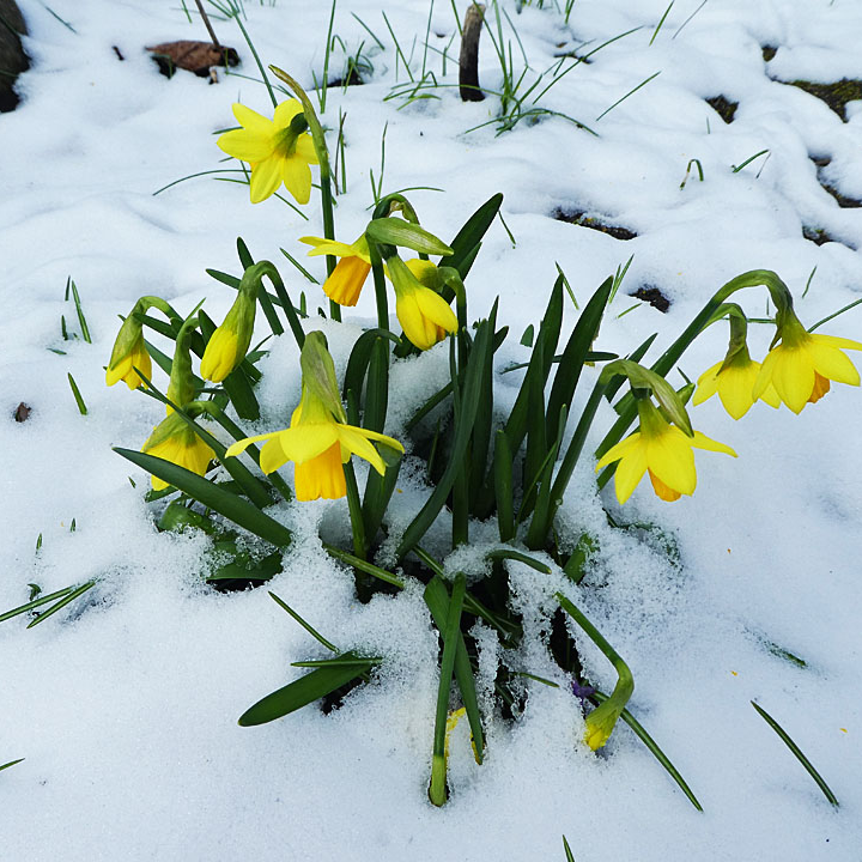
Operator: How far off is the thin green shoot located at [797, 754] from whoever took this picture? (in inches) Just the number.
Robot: 10.6
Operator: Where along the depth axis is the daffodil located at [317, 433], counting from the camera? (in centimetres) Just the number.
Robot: 25.3
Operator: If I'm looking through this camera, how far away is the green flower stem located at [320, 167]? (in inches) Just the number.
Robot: 12.0
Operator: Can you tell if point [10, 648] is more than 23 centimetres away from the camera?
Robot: Yep
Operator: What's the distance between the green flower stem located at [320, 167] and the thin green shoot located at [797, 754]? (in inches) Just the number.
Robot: 10.0
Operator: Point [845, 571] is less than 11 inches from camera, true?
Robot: Nope
